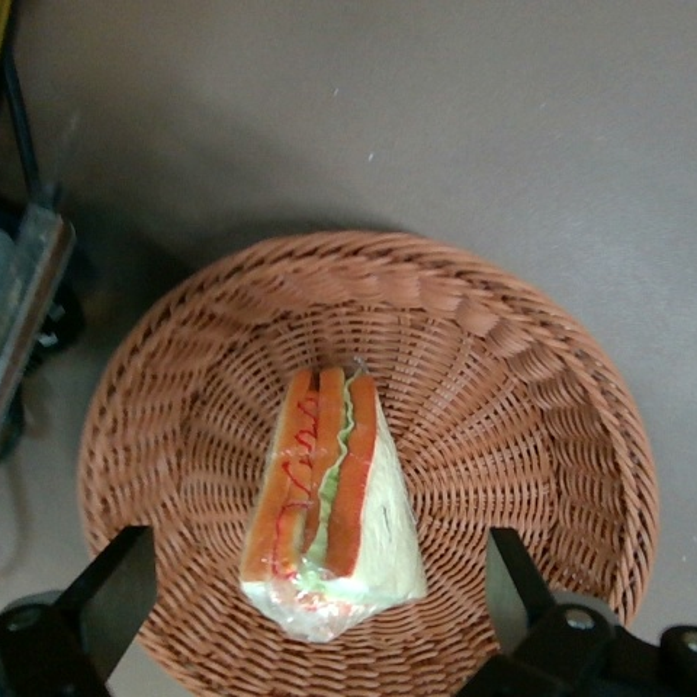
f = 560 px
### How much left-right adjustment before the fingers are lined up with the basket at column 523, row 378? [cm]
9.5 cm to the right

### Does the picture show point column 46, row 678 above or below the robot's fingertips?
below

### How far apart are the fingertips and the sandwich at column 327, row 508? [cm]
6.8 cm

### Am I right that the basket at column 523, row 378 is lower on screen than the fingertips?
no

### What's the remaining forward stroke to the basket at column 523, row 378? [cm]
13.6 cm

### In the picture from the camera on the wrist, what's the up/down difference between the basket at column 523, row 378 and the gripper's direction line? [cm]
1.9 cm up

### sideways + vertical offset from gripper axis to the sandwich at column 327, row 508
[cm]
0.4 cm to the left, 2.1 cm down

